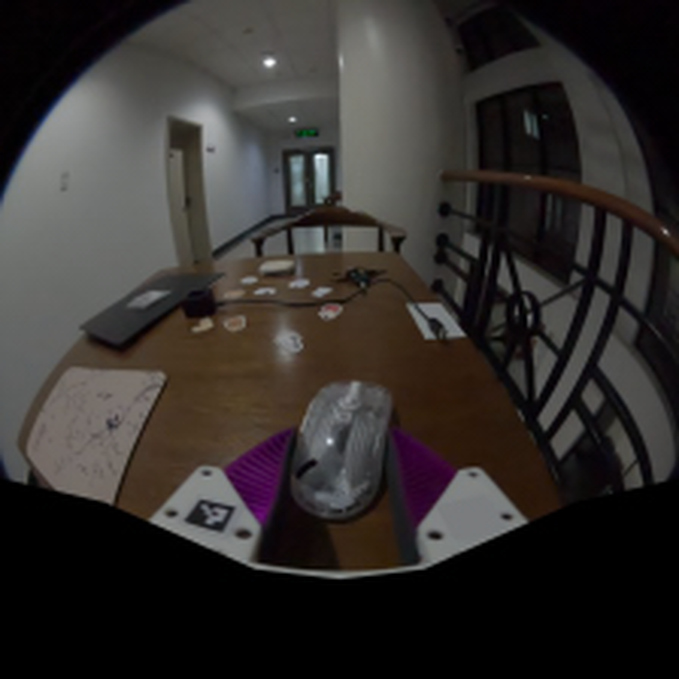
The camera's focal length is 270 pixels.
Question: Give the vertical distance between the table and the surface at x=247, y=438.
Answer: 0.0 in

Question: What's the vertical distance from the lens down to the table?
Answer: 7.2 in

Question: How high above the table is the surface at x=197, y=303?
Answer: 0.8 in

